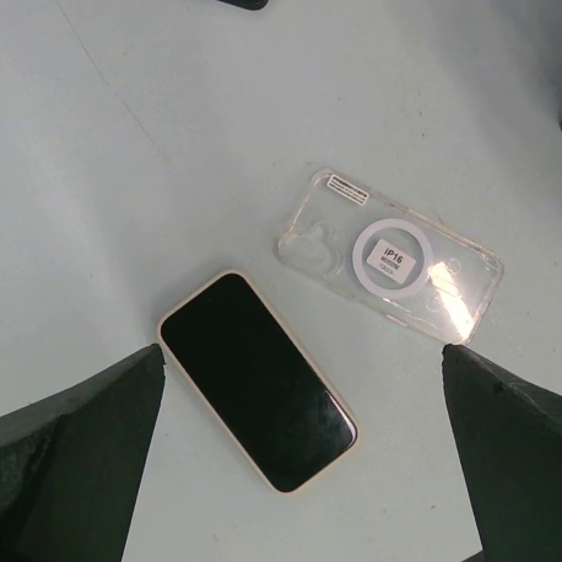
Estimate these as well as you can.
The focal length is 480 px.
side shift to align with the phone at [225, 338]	Left by 5.3cm
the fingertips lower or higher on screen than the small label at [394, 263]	Lower
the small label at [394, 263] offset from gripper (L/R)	Right by 6.3cm
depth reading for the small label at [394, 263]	33.5cm
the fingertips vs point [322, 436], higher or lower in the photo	Higher
